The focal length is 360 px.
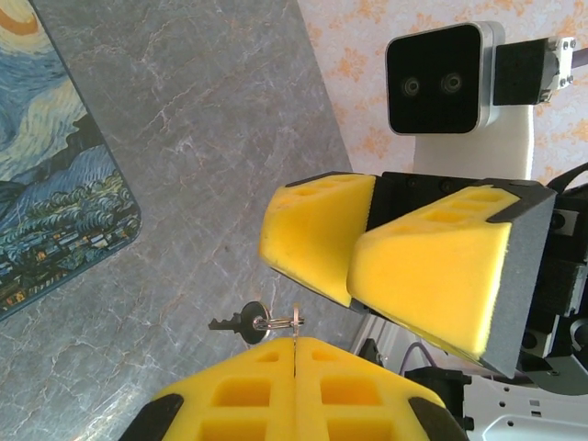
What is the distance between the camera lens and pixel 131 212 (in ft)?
0.605

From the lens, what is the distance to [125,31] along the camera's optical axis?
0.944 feet

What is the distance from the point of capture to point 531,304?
12.9cm

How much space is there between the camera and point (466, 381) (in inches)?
16.05

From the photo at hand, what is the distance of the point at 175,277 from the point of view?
0.952ft

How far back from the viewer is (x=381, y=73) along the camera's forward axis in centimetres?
60.5

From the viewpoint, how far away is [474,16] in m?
0.522

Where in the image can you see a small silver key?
(241, 323)

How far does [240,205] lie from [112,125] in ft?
0.468

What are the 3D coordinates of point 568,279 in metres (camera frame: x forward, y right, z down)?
(0.122, 0.095, 0.020)

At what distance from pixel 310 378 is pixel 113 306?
21.6 cm

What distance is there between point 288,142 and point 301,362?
16.27 inches

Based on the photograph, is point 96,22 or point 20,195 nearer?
point 20,195

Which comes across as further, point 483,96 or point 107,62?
point 107,62

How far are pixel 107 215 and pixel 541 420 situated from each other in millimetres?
430

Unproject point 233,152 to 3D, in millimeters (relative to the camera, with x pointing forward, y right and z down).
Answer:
(375, -58, -71)

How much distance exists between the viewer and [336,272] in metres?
0.146

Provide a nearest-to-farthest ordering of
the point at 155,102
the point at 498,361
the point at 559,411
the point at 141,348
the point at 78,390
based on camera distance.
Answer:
the point at 498,361, the point at 78,390, the point at 141,348, the point at 155,102, the point at 559,411
